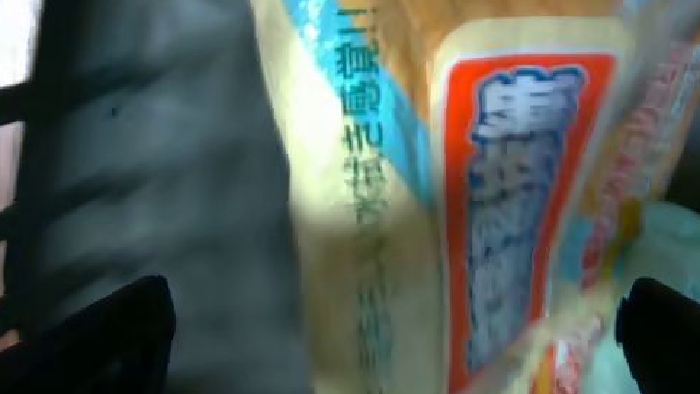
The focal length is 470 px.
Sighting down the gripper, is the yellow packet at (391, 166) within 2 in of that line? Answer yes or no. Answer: yes
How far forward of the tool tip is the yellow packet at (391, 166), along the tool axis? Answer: 0.3 in
